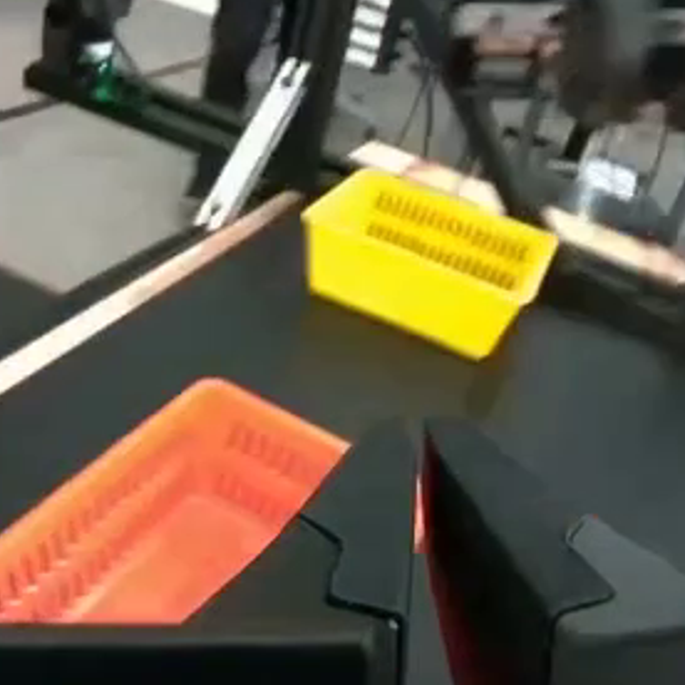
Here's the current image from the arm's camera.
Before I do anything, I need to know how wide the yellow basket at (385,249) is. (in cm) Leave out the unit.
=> 15.2
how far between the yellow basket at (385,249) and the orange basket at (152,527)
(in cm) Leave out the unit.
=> 23.8
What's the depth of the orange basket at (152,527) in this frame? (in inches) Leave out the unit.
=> 13.1
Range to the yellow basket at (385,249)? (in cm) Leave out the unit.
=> 50.3
